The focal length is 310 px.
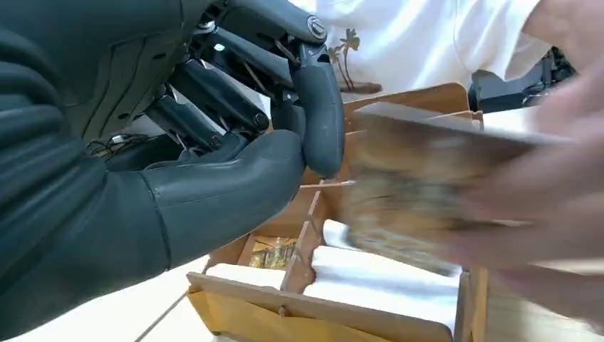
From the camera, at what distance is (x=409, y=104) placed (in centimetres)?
24.0

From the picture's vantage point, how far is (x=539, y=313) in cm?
19.8
